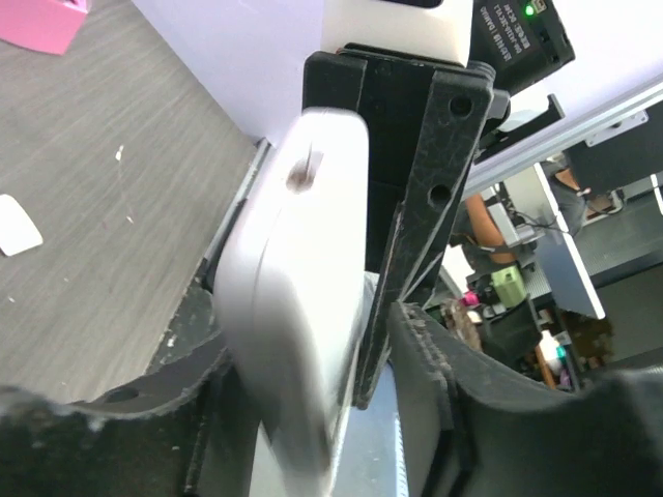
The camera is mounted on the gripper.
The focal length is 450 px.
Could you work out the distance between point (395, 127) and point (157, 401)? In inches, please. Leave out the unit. 5.5
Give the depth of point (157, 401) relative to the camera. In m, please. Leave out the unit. 0.068
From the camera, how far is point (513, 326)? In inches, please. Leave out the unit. 110.4
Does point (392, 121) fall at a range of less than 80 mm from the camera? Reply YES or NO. NO.
